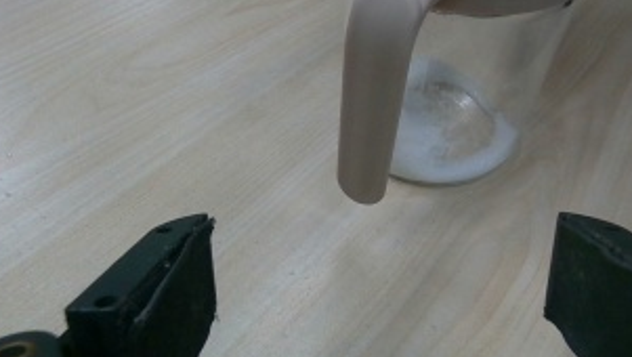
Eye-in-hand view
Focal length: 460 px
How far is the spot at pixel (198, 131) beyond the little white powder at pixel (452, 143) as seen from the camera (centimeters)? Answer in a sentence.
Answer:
Measured from the camera, the spot at pixel (198, 131) sits behind the little white powder at pixel (452, 143) by 4.3 centimeters.
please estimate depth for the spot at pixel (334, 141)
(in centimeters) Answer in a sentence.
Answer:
The distance between the camera and the spot at pixel (334, 141) comes out to 21.0 centimeters.
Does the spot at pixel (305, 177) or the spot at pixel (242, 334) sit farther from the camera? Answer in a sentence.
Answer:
Of the spot at pixel (305, 177) and the spot at pixel (242, 334), the one sitting further away is the spot at pixel (305, 177).
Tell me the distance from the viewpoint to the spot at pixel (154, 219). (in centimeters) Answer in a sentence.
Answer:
The distance between the camera and the spot at pixel (154, 219) comes out to 18.3 centimeters.
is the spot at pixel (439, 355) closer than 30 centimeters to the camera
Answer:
yes
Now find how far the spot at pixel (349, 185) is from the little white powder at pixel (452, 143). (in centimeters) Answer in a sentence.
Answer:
A straight line from the little white powder at pixel (452, 143) to the spot at pixel (349, 185) would be 5.0 centimeters long.
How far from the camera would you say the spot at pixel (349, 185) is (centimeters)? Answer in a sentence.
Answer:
The distance between the lens and the spot at pixel (349, 185) is 15.0 centimeters.
